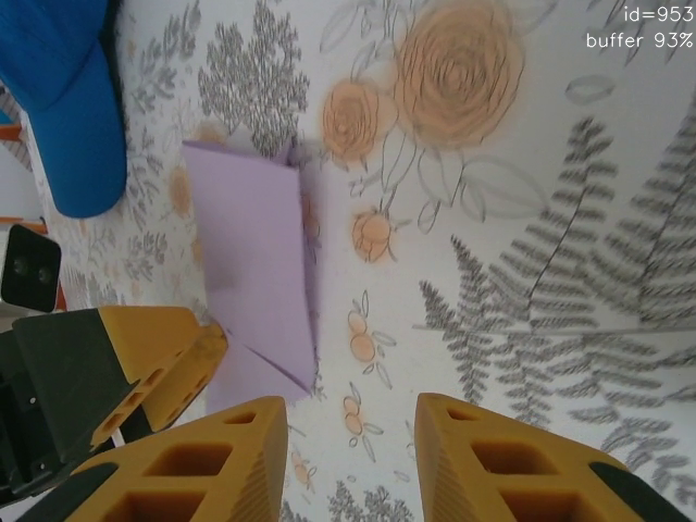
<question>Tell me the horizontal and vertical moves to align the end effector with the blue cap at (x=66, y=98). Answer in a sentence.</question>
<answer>You point straight at the blue cap at (x=66, y=98) after moving 193 mm to the left and 43 mm up.</answer>
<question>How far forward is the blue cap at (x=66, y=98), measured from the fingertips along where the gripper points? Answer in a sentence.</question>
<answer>To be level with the blue cap at (x=66, y=98), the gripper must still advance 238 mm.</answer>
